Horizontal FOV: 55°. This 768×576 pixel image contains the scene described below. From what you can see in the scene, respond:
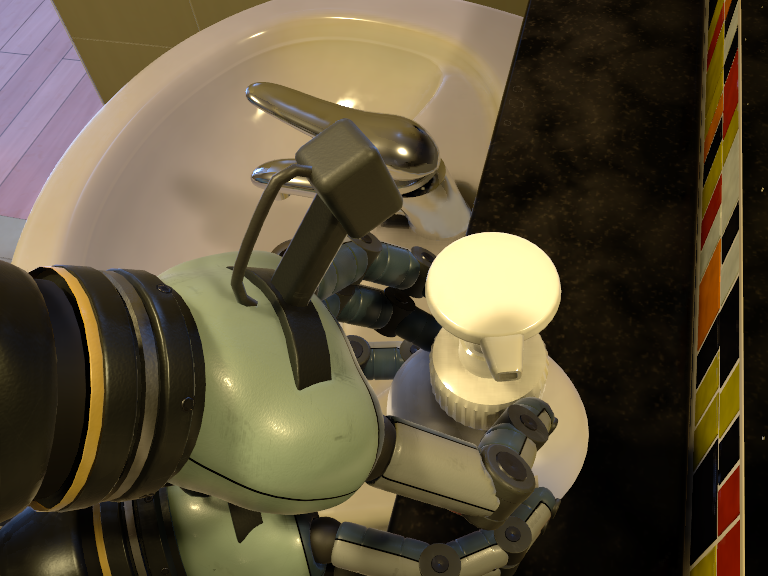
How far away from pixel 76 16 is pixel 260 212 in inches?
45.84

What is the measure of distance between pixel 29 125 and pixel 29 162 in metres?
0.165

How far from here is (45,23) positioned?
8.166 feet

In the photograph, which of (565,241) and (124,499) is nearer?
(124,499)

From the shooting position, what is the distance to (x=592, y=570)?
0.365 m

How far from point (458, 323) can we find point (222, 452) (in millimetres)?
100

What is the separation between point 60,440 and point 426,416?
0.618 ft

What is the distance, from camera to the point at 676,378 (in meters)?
0.421

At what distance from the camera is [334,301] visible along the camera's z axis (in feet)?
0.959

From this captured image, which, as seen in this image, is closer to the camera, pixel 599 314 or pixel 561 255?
pixel 599 314

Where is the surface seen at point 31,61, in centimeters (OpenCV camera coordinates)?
(-113.5, -72.9, 236.8)

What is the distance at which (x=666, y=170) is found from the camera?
515 millimetres

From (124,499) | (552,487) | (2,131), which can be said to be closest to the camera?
(124,499)

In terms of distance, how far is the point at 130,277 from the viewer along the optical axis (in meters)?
0.184

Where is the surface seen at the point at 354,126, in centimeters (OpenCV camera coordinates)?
(-0.7, -4.0, 18.4)

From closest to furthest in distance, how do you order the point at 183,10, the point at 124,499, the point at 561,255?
the point at 124,499 < the point at 561,255 < the point at 183,10

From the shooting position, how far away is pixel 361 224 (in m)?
0.192

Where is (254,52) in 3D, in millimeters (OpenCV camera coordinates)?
(-153, -278, 869)

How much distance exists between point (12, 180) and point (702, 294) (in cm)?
204.2

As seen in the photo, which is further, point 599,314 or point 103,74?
point 103,74

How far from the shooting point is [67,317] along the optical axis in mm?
163

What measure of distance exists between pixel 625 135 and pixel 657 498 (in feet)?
0.896

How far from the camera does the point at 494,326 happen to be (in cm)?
25.1
